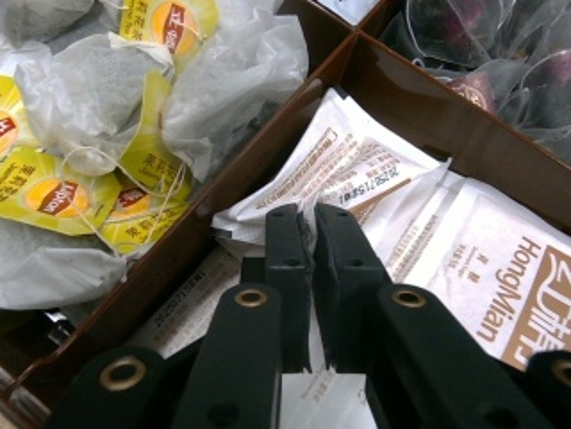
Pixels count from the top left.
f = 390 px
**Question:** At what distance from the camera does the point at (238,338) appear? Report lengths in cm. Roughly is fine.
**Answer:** 6 cm

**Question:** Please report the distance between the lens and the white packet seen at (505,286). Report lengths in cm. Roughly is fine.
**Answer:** 11 cm

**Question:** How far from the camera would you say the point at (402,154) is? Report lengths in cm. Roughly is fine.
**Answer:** 11 cm

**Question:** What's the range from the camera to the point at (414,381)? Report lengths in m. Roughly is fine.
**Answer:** 0.06 m

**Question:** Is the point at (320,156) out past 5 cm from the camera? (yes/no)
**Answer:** Yes

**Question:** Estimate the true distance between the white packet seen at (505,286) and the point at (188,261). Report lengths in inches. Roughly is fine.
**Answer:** 4 in

